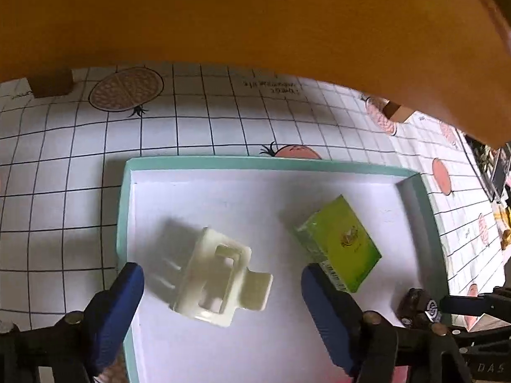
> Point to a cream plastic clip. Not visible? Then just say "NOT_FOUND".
(217,280)
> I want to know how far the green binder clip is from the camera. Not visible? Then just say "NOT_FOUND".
NOT_FOUND
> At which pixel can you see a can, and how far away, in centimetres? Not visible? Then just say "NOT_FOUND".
NOT_FOUND
